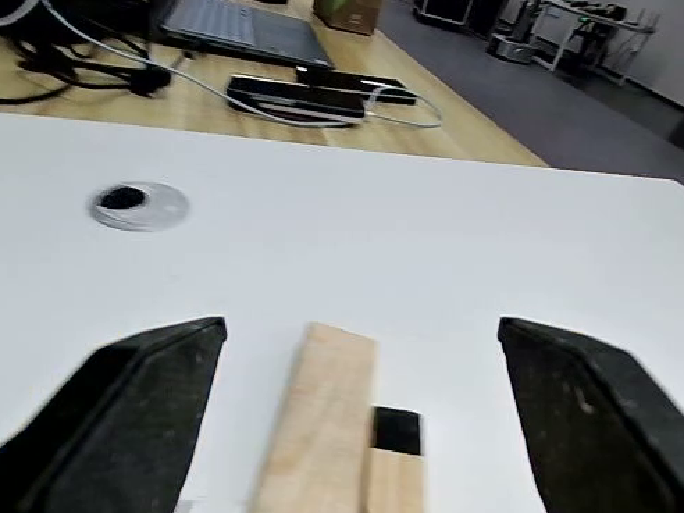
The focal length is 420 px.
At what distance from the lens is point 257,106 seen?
497mm

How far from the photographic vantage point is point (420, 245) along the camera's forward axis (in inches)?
12.63

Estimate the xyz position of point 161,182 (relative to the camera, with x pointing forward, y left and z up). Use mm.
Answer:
(316, 128, 52)

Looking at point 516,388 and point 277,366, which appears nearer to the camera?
point 516,388

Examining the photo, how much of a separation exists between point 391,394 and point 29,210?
236 mm

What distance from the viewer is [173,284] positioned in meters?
0.236

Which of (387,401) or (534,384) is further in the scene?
(387,401)

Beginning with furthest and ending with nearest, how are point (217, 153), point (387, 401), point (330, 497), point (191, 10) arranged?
point (191, 10)
point (217, 153)
point (387, 401)
point (330, 497)

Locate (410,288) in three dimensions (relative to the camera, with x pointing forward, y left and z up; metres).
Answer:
(0.275, -0.046, -0.021)

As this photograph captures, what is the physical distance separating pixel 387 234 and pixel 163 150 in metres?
0.191

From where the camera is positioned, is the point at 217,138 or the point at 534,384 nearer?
the point at 534,384

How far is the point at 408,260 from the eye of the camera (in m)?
0.300

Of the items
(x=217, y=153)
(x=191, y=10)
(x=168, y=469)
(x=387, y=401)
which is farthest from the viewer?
(x=191, y=10)

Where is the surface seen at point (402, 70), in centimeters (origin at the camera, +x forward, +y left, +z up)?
(82.3, -11.4, 34.5)

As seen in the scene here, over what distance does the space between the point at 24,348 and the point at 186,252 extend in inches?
3.75

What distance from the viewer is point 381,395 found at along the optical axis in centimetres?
20.1

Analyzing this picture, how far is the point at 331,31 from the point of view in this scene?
1.008m

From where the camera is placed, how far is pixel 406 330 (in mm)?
243

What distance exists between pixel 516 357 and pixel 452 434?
120 millimetres

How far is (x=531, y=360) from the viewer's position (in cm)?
8.3

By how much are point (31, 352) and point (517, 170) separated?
48.0cm

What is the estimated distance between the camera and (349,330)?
233 mm

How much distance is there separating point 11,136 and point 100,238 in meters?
0.141
